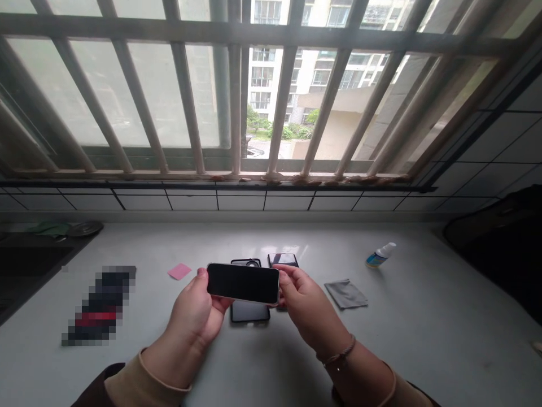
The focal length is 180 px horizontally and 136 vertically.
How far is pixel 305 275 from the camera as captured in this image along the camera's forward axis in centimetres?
33.5

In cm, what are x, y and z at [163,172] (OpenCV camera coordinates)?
(-30.4, -11.7, 47.6)

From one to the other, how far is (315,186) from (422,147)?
305mm

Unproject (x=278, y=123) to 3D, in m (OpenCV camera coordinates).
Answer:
(0.015, -0.246, 0.423)

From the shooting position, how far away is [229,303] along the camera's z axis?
1.027 ft

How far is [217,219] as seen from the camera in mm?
588

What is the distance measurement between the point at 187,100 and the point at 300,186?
393mm

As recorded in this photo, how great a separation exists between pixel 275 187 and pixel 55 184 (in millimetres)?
646

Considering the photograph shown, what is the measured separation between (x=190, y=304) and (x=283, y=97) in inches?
21.21

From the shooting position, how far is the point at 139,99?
355mm

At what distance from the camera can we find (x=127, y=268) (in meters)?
0.401

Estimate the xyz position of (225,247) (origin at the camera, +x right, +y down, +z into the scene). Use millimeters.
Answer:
(-136, 174, 524)

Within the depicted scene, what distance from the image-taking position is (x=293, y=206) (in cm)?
61.9

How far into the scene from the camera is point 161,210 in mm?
553

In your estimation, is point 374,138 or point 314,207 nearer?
point 314,207

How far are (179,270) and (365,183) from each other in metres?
0.608

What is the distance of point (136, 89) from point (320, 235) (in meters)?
0.687

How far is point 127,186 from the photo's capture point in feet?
1.553

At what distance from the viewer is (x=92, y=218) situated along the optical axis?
0.519 metres
